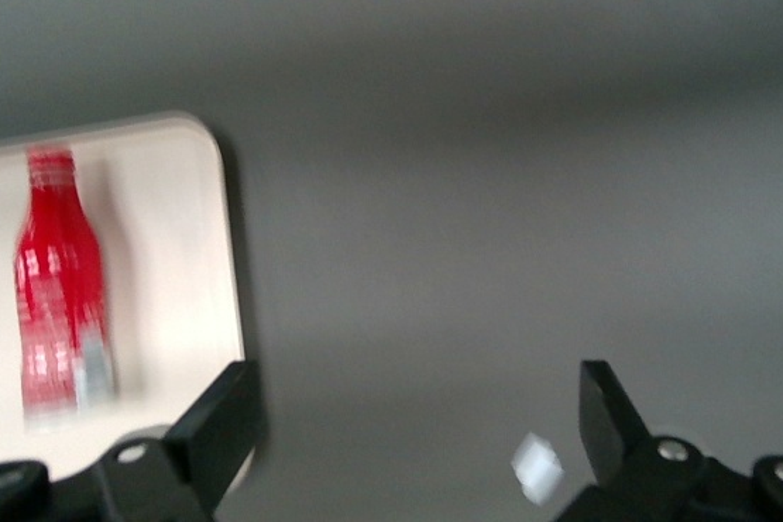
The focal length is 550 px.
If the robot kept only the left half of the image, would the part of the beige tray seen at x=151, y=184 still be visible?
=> yes
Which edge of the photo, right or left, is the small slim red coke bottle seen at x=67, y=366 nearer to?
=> left
